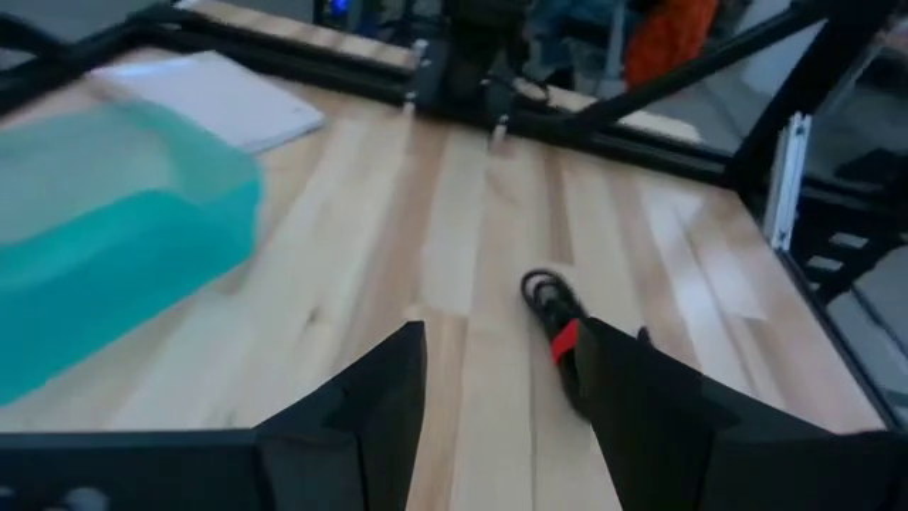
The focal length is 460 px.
The forward distance from the fingertips along the approach axis to the teal tray at (100,227) is 20 cm.
Centering the tool tip on the teal tray at (100,227) calls for a sideways translation of 25 cm left.
